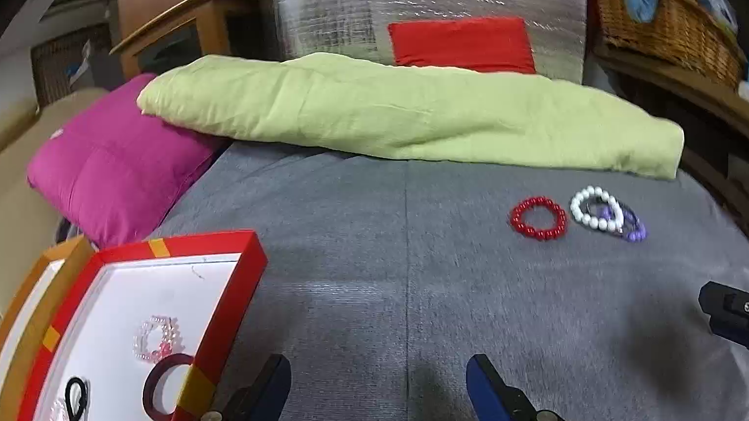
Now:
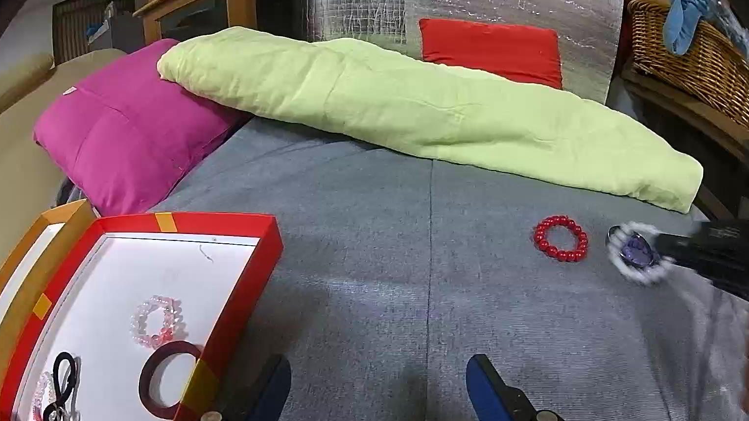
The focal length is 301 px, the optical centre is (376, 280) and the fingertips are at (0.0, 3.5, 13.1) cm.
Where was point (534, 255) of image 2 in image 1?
[511, 237]
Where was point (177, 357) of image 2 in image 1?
[177, 368]
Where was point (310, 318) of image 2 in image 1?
[295, 320]
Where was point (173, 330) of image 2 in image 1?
[171, 345]
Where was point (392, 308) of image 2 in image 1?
[372, 304]
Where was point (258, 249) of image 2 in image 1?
[240, 263]
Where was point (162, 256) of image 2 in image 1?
[158, 279]
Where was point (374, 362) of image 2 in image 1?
[356, 355]
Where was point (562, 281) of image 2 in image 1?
[541, 259]
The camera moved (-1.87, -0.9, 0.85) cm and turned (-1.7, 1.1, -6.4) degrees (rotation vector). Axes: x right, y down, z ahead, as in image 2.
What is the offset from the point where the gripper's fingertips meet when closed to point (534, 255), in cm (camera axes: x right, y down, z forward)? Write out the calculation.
In image 1: (511, 237)
Lens distortion: too large to triangulate
Depth ≈ 22.4 cm
Right of the camera ≈ 13.1 cm
Down from the camera ≈ -2.1 cm
From the fingertips = (right, down, depth) - fingertips = (13.1, -2.1, 22.4) - (0.0, 3.5, 13.1) = (13.1, -5.6, 9.3) cm
If I closed now, would that point be between the fingertips? no
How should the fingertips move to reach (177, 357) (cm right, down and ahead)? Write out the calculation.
In image 1: (177, 368)
Lens distortion: large, but it has little effect on this depth
Corrected for the turn = (177, 368) rotated by (1.7, -1.1, 6.4) degrees = (162, 336)
Parallax in y = 336 - 357 = -21 px
Pixels from centre = 336 - 280 = 56 px
Depth = (focal length * move down - pixels from centre * move ahead) / parallax = (301 * (-0.9) - 56 * 0.85) / (-21) = (-270.9 - 47.6) / (-21) = -318.5 / (-21) = 15.2 cm
Right of the camera ≈ -12.3 cm
Down from the camera ≈ 4.8 cm
From the fingertips = (right, down, depth) - fingertips = (-12.3, 4.8, 15.2) - (0.0, 3.5, 13.1) = (-12.3, 1.3, 2.1) cm
If I closed now, would that point be between the fingertips? no
